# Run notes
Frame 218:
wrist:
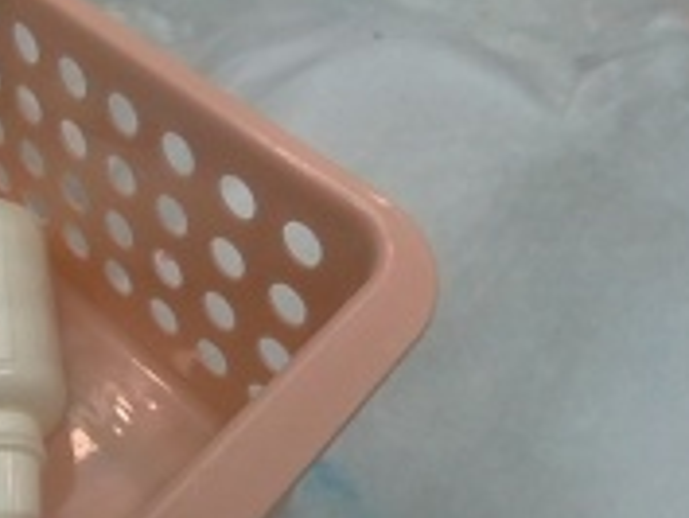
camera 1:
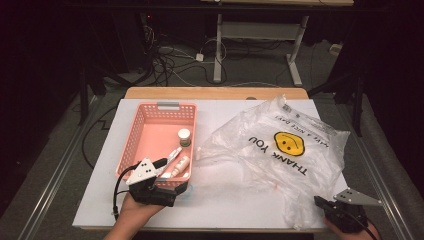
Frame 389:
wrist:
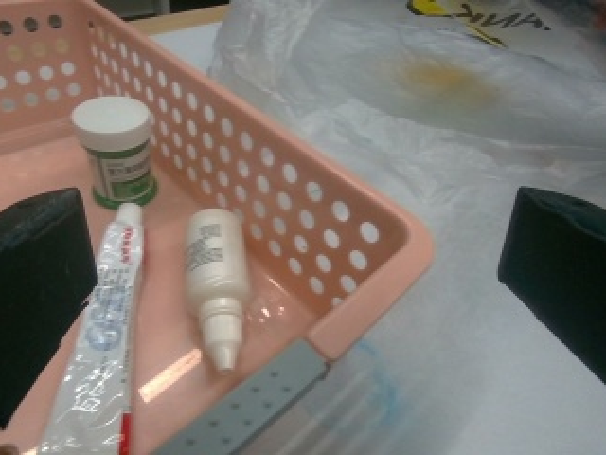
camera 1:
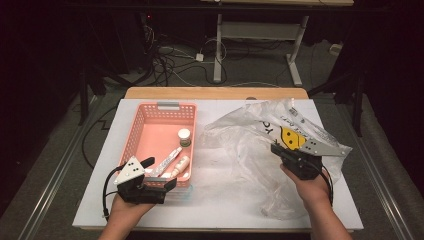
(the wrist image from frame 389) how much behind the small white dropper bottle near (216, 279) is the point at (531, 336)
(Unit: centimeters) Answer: Around 4 centimeters.
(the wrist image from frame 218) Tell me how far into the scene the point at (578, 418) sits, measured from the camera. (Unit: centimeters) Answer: Around 21 centimeters.
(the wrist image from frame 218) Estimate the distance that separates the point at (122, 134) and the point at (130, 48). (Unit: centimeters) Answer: Around 2 centimeters.
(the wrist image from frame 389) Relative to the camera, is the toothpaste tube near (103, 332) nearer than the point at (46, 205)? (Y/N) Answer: N.
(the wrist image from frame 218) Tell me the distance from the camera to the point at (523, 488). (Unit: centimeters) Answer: Around 20 centimeters.
